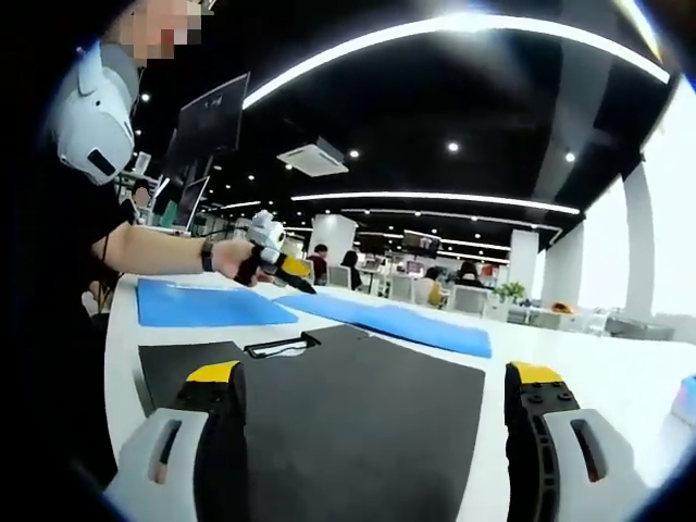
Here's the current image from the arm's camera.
(1) From the camera's point of view, is the surface at (x=424, y=344) or the surface at (x=324, y=226) farther away?
Solution: the surface at (x=324, y=226)
(2) With the surface at (x=374, y=405) as zero, what's the depth of the surface at (x=506, y=162)? Round it.
Solution: 2.8 metres
(3) In terms of distance to the camera, which is greater: the surface at (x=265, y=90) or the surface at (x=274, y=259)?
Solution: the surface at (x=265, y=90)
(4) Please tell me the depth of the surface at (x=545, y=158) as seen from the camera. Round it.
Solution: 2.5 metres
(5) how far is the surface at (x=506, y=162) from the surface at (x=274, y=259) in real life
Round it.
Solution: 3.9 metres
